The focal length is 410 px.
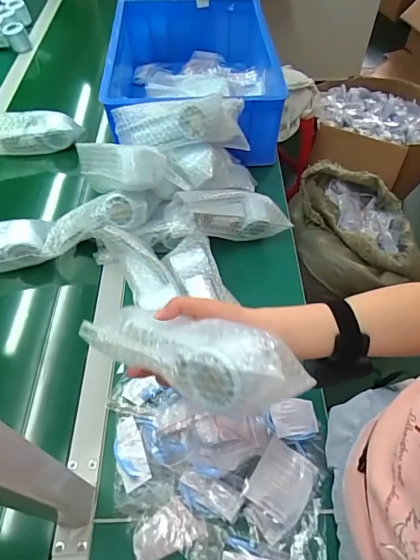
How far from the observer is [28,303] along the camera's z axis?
1041mm

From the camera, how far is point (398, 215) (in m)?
1.249

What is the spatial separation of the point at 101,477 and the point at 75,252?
0.394m

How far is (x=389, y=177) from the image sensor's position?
1405 mm

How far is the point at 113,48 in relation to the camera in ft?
3.108

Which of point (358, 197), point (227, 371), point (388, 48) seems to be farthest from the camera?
point (388, 48)

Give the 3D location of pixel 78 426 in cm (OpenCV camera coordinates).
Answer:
(-17.3, 19.2, 55.1)

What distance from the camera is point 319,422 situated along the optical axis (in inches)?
21.79

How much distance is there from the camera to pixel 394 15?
2.215 metres

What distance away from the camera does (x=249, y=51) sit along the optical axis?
3.272 feet

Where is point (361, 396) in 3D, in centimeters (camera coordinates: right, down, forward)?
(19.1, 14.7, 51.6)

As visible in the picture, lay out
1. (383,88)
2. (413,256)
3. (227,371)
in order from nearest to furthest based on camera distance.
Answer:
(227,371) < (413,256) < (383,88)

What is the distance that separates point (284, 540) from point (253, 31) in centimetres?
101.8

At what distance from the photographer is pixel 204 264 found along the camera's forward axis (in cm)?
63.3

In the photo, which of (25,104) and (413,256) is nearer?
(413,256)

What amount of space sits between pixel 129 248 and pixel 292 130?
870 mm

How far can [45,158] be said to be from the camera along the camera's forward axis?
0.905 meters

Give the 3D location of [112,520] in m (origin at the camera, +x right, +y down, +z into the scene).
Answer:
(-0.114, 0.282, 0.498)

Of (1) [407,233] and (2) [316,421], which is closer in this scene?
(2) [316,421]

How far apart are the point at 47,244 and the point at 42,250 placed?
0.013 metres

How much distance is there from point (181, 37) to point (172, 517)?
1.021 metres

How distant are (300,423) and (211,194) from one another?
0.368m

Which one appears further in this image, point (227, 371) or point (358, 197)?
point (358, 197)
